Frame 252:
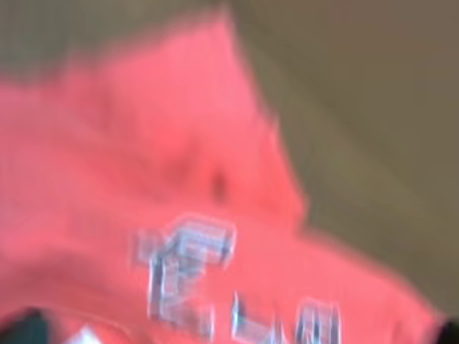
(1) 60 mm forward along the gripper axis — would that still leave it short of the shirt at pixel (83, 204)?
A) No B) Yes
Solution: B)
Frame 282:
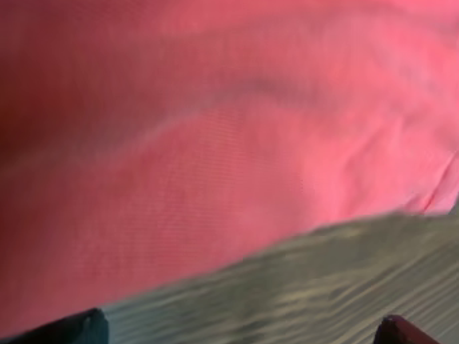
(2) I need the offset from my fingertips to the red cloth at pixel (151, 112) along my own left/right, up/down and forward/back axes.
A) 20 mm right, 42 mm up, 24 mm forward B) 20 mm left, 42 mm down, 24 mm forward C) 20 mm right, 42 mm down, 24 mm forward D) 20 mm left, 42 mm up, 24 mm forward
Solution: D)
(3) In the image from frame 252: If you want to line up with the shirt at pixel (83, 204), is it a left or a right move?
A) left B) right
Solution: A)
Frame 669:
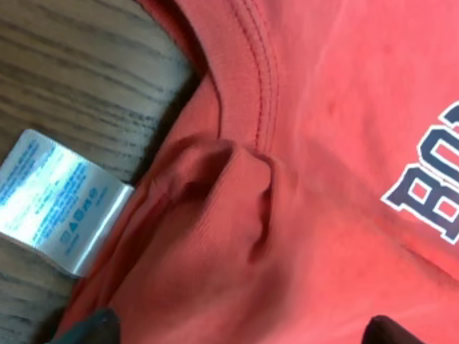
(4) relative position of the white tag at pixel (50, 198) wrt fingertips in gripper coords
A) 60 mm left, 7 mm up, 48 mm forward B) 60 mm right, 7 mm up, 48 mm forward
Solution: A)
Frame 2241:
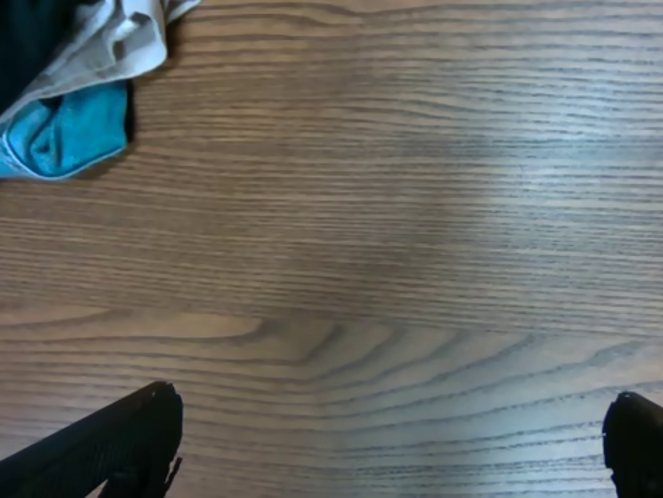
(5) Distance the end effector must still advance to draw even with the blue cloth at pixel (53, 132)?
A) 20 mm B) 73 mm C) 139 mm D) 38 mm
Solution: C)
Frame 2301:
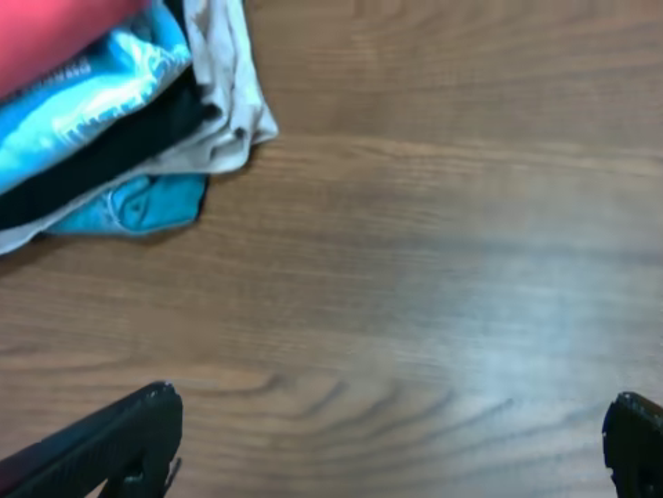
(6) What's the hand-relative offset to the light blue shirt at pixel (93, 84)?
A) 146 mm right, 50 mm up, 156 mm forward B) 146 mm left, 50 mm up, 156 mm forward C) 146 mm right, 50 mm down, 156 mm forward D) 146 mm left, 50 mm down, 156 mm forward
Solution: B)
